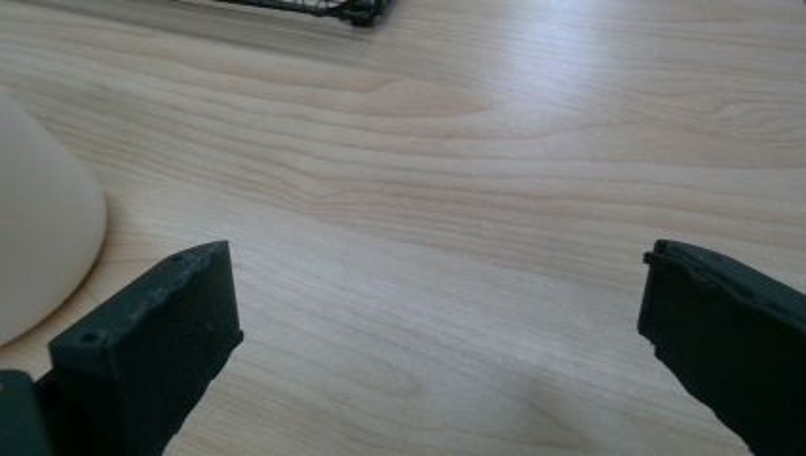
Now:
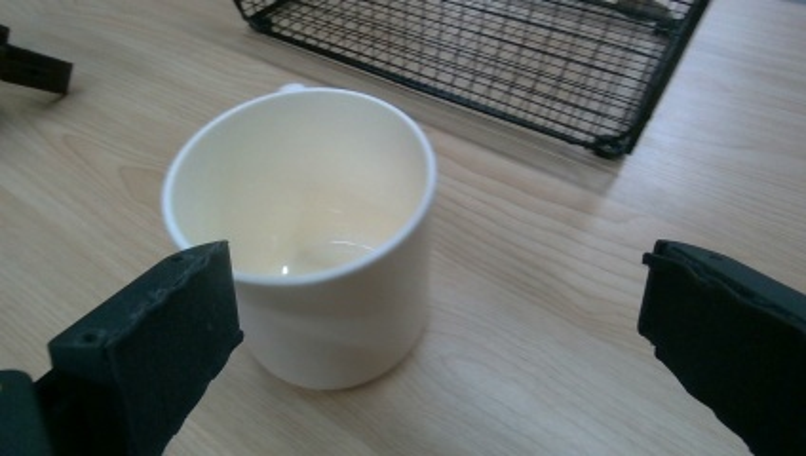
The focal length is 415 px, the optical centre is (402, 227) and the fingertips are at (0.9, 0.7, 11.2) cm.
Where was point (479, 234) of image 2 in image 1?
[200, 137]
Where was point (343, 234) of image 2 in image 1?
out of view
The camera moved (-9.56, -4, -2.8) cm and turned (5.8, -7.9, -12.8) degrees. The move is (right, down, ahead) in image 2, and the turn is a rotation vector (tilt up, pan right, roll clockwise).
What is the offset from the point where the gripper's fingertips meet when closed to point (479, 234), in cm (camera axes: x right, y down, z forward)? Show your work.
Match in image 1: (200, 137)
Lens distortion: small
With the camera's turn undone = (200, 137) rotated by (-5.8, 7.9, 12.8) degrees = (288, 150)
Shift in x = 288 - 479 = -191 px
Pixels from centre = 288 - 402 = -114 px
Depth = (focal length * move right - pixels from centre * move ahead) / shift = (415 * (-9.56) - (-114) * (-2.8)) / (-191) = (-3967.4 - 319.2) / (-191) = -4286.6 / (-191) = 22.4 cm
Right of the camera = (x - centre x) * depth / focal length = (479 - 402) * 22.4 / 415 = 4.2 cm
Down from the camera = (y - centre y) * depth / focal length = (234 - 227) * 22.4 / 415 = 0.4 cm
From the fingertips = (right, down, depth) - fingertips = (4.2, 0.4, 22.4) - (0.9, 0.7, 11.2) = (3.3, -0.3, 11.2) cm
Would closing now pinch that exact spot? no
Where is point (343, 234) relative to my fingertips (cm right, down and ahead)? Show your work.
Match in image 1: out of view, so can't triangulate
Estimated depth ≈ 20.7 cm
Right of the camera = (x - centre x) * depth / focal length = (343 - 402) * 20.7 / 415 = -2.9 cm
Down from the camera = (y - centre y) * depth / focal length = (234 - 227) * 20.7 / 415 = 0.3 cm
From the fingertips = (right, down, depth) - fingertips = (-2.9, 0.3, 20.7) - (0.9, 0.7, 11.2) = (-3.8, -0.4, 9.5) cm
Would closing now pinch that exact spot? no
